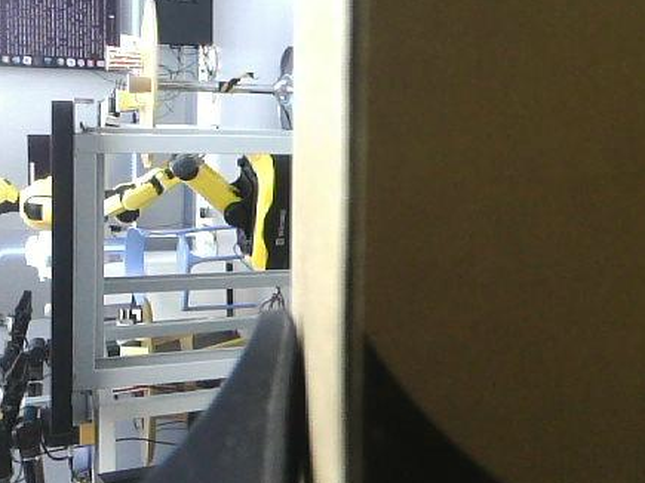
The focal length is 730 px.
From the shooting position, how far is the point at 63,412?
130.7 centimetres

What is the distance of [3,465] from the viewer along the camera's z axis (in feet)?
4.439

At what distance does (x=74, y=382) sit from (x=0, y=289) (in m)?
3.723

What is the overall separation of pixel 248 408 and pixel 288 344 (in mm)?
17

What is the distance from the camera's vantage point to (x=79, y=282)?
1292 millimetres

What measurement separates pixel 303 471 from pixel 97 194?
125.4 centimetres

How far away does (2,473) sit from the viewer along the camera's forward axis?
1344mm

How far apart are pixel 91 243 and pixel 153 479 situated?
1275 millimetres

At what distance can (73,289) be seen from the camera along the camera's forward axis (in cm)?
129.1

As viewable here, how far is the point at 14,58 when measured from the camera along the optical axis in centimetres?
440.1

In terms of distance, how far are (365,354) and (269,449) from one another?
2.1 centimetres

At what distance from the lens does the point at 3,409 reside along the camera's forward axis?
54.37 inches

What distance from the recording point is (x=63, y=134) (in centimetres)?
124.4

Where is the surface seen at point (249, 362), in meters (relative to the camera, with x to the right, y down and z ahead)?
(-0.010, 0.016, 0.099)

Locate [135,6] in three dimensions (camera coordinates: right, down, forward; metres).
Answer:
(-1.199, -1.509, 4.567)

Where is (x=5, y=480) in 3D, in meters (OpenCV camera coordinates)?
(-0.563, 0.422, 1.344)

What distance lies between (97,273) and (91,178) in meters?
0.169

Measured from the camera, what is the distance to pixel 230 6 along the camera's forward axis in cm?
449.8
